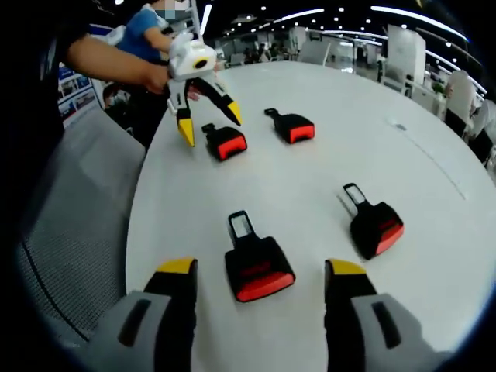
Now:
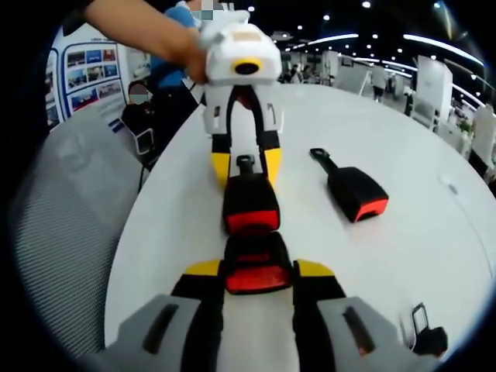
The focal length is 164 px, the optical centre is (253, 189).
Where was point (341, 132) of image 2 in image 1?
[293, 96]
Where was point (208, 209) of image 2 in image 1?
[197, 155]
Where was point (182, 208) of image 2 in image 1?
[179, 159]
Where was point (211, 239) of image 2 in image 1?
[201, 168]
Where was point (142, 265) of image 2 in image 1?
[156, 197]
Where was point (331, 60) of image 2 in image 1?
[298, 36]
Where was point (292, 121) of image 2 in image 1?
[253, 94]
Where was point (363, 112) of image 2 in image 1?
[319, 79]
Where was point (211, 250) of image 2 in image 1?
[202, 173]
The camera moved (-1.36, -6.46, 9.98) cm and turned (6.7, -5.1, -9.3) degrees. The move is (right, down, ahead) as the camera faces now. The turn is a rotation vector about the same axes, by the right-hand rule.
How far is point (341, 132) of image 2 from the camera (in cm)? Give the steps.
Match in image 1: (293, 96)
Lens distortion: too large to triangulate
Estimated depth ≈ 33.1 cm
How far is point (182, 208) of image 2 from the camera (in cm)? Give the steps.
Match in image 1: (179, 159)
Lens distortion: too large to triangulate
Estimated depth ≈ 19.1 cm
